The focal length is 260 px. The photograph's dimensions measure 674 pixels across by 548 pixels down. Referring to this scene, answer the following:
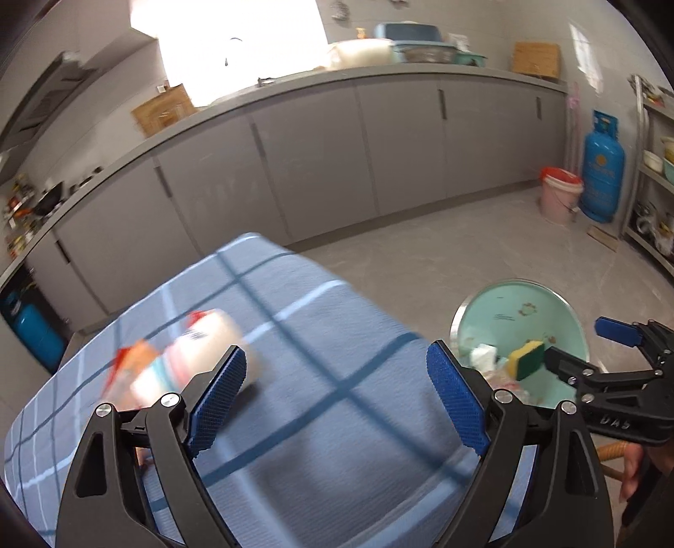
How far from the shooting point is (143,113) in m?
0.92

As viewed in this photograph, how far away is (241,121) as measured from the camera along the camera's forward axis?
81.7 centimetres

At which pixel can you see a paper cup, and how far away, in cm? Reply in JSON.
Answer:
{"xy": [197, 358], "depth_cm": 15.0}

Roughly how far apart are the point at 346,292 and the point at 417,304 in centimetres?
67.0

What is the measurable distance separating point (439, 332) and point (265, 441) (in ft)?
2.34

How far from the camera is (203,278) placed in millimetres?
346

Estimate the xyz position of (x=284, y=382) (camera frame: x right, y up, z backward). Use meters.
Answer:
(-0.041, -0.087, -0.199)

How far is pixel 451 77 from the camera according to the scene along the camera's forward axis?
84.0cm

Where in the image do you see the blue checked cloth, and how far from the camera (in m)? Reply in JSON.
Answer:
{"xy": [337, 379], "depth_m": 0.191}

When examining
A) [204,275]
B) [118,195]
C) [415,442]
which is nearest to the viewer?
[415,442]

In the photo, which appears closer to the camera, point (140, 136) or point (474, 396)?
point (474, 396)

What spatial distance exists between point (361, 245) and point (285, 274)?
3.005 ft

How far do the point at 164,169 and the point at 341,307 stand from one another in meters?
1.02

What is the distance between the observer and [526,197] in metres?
1.25

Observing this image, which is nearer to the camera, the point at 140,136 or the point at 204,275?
the point at 204,275

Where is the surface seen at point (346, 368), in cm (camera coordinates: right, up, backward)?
(0.9, -7.2, -19.7)

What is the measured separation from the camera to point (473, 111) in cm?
95.4

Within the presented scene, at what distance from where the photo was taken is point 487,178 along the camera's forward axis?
120.8 cm

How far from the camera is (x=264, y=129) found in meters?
0.86
